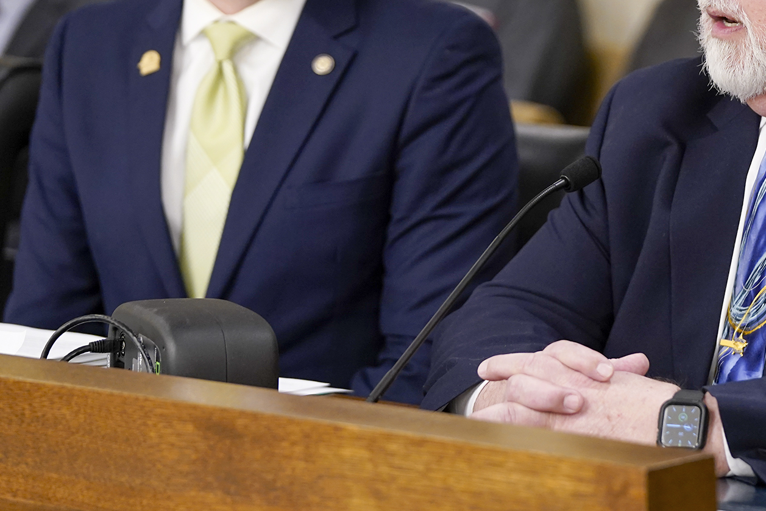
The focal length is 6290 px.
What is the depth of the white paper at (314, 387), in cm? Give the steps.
Edges: (278, 383), (349, 393)
True span across the view ≈ 5.4 cm
Apparent span = √((349 - 278)² + (393 - 383)²) = 72 px
Depth = focal length · true span / apparent span = 6290 · 5.4 / 72 = 471.8 cm
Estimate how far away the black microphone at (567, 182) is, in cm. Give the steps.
Edges: (598, 165), (367, 398)
True span across the view ≈ 24.3 cm
Apparent span = √((598 - 367)² + (398 - 165)²) = 328 px
Depth = focal length · true span / apparent span = 6290 · 24.3 / 328 = 466.0 cm
